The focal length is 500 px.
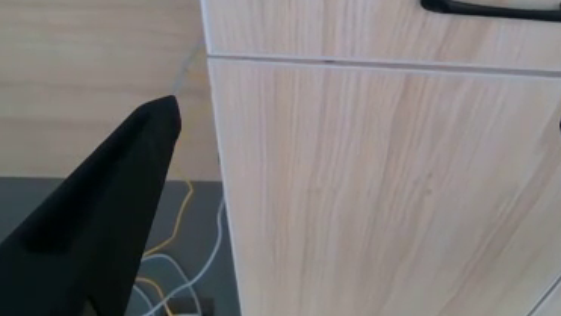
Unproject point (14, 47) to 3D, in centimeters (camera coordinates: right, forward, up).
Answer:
(-50.2, 105.6, 21.2)

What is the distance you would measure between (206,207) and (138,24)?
47.2 cm

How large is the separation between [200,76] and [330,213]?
23.06 inches

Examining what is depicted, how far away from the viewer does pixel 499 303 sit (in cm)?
72.9

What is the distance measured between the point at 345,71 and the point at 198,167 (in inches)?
35.73

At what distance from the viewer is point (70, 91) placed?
44.65 inches

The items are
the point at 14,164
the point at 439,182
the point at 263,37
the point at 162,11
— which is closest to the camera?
the point at 263,37

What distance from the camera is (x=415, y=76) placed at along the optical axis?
1.355 feet

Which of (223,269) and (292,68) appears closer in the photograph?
(292,68)

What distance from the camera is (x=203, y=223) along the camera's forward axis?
125.0cm

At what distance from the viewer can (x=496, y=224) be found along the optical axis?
1.881 feet

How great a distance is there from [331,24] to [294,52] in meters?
0.04

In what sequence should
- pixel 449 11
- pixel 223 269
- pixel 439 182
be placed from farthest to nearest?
pixel 223 269
pixel 439 182
pixel 449 11

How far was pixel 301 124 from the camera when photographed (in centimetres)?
46.3

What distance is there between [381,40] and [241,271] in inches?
15.60

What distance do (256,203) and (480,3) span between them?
1.013 ft

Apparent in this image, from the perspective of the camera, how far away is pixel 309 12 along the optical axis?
0.37 metres

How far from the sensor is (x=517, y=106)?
43.2 centimetres

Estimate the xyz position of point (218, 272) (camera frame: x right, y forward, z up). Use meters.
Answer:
(-0.128, 1.179, -0.255)

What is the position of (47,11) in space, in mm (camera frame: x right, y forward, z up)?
(-414, 985, 265)

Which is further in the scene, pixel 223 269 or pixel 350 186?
pixel 223 269

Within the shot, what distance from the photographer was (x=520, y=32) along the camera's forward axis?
37.3cm

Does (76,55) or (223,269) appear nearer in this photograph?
(76,55)
